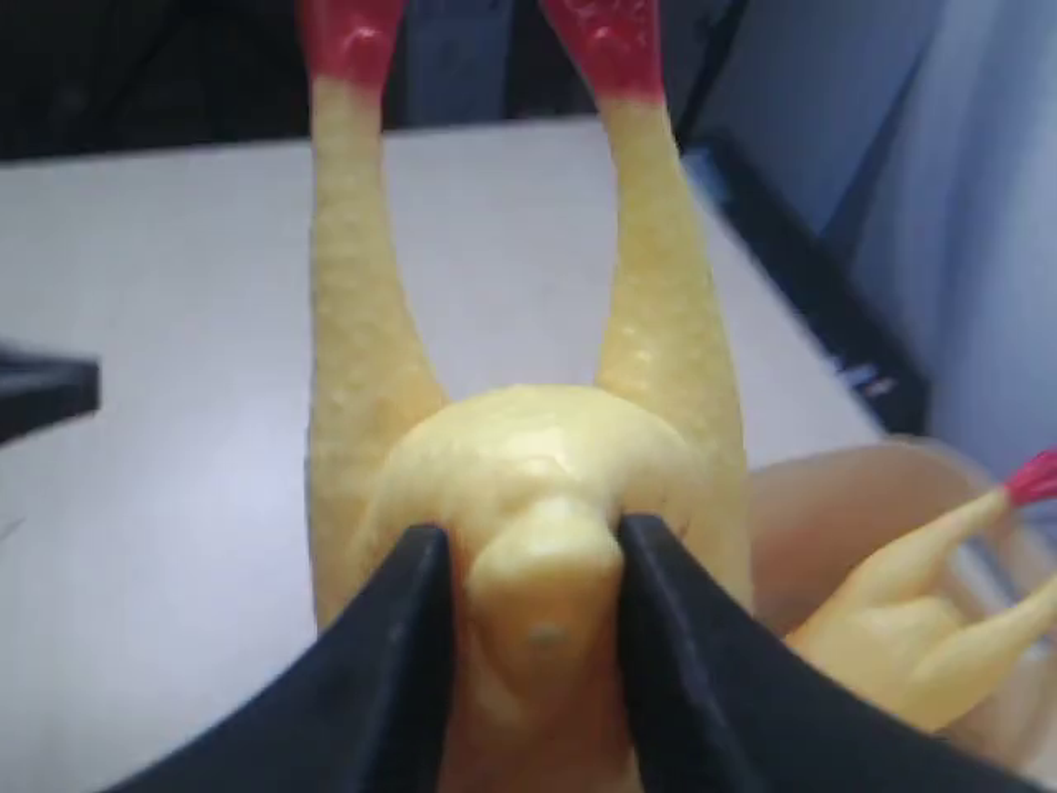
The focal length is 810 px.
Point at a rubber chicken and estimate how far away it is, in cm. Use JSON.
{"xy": [530, 471], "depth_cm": 11.5}
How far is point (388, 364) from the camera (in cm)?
15.0
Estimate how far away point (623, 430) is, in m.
0.127
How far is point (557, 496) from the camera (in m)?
0.112
